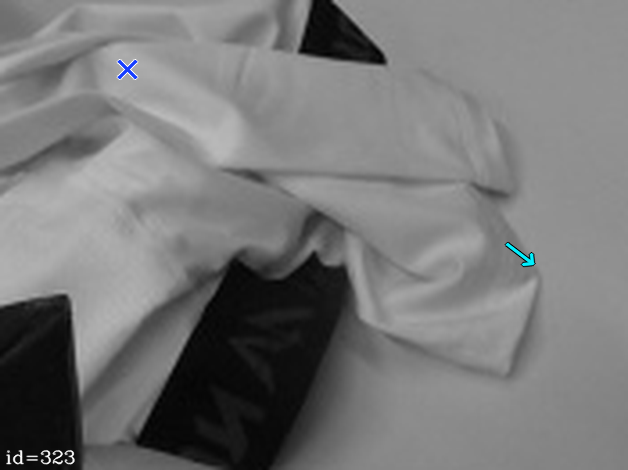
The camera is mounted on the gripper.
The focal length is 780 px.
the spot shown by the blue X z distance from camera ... 10.3 in
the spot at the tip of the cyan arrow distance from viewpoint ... 10.0 in
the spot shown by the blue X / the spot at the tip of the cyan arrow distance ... 5.8 in
